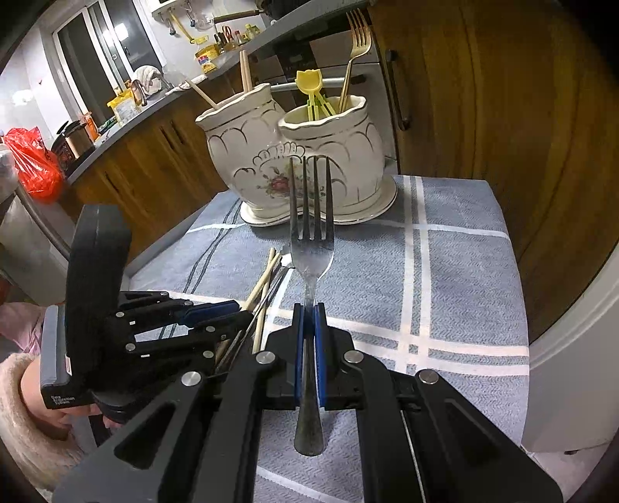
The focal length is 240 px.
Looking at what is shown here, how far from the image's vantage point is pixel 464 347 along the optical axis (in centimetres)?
13.1

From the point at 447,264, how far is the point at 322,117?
17.8 cm

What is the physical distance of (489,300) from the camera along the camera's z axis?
0.473 feet

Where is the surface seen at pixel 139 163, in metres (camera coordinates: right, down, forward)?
(-0.888, -0.480, 0.974)

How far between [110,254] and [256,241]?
0.670 feet

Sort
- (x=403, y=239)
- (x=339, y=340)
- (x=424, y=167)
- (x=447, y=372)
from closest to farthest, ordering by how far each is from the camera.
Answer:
(x=339, y=340) → (x=447, y=372) → (x=403, y=239) → (x=424, y=167)

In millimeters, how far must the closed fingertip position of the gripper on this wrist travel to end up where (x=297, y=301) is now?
76

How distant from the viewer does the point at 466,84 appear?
202 millimetres

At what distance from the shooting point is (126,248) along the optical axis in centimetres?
7.8

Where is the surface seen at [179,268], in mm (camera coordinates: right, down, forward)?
(-172, 19, 291)

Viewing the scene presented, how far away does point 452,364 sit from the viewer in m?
0.127

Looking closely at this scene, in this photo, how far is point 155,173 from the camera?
1055mm

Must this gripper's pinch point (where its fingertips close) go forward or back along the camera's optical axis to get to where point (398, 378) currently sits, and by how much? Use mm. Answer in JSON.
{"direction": "back", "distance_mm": 59}

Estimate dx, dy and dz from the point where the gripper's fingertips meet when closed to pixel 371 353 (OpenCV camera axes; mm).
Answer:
(45, 34, 25)

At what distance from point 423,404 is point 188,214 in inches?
58.26

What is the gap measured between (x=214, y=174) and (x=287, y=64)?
0.885 m

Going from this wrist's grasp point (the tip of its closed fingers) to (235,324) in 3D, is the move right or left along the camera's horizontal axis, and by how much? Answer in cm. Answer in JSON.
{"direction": "left", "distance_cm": 5.8}

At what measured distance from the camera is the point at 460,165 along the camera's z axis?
1.012 ft

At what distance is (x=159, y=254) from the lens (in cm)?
132.8

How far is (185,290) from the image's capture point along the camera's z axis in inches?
10.21

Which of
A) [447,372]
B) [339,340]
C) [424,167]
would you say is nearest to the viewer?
[339,340]

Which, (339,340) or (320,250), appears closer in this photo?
(339,340)

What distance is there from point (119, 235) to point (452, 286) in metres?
0.216

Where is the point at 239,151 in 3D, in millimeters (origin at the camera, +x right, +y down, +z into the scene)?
(-60, -92, 194)

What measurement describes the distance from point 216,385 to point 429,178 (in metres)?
0.289

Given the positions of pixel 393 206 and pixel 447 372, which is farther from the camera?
pixel 393 206

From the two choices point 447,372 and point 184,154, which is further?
point 184,154
